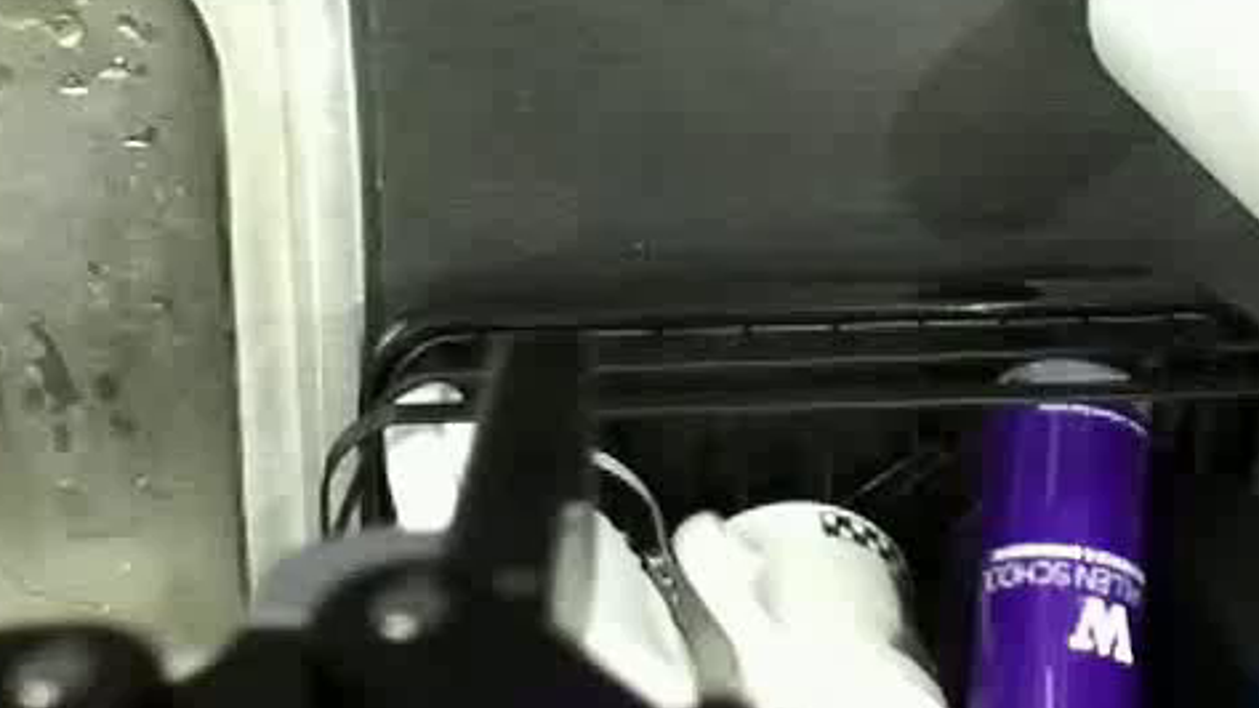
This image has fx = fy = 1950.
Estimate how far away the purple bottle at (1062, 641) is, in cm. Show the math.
Real size ≈ 4.4 cm
Edges: (979, 636), (1138, 646)
Apparent size = √((1138 - 979)² + (646 - 636)²) = 159 px
Distance = focal length · real size / apparent size = 1950 · 4.4 / 159 = 54.0 cm
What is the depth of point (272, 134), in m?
0.585
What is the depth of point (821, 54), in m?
0.607
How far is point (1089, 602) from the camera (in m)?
0.532
